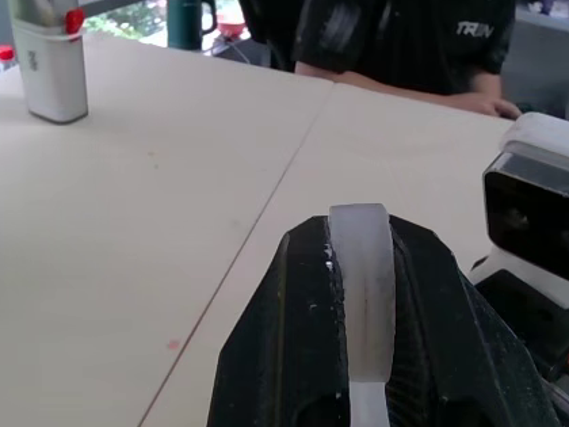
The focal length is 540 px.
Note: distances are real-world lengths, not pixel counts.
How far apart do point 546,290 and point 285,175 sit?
14.44 inches

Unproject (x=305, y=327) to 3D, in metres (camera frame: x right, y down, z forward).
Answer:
(0.003, 0.014, 0.067)

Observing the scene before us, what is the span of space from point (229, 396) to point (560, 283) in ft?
0.542

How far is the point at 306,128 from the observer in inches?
24.97

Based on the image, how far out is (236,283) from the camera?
16.16 inches

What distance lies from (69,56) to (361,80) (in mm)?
499

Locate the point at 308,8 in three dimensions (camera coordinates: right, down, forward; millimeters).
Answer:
(40, -350, 904)

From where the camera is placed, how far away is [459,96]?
0.933 m

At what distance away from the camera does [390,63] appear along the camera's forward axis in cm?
92.7

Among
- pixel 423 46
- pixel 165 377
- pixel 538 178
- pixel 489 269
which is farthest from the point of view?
pixel 423 46

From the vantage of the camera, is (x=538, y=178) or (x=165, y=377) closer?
(x=538, y=178)

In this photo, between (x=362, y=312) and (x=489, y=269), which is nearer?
(x=362, y=312)

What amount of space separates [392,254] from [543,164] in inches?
4.19

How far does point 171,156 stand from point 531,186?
1.416 feet

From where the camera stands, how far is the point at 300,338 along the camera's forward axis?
0.065m

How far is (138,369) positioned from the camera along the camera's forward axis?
1.121 feet

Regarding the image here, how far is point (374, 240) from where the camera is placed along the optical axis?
0.280 ft

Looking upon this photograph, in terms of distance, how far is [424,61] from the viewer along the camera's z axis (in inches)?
36.52

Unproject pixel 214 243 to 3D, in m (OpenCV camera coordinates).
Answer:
(-0.057, 0.025, 0.446)

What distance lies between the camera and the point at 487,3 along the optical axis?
2.992 ft

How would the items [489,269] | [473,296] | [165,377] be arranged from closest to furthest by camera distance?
[473,296] < [489,269] < [165,377]

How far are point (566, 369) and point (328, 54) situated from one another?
2.552ft

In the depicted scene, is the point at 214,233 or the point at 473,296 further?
the point at 214,233
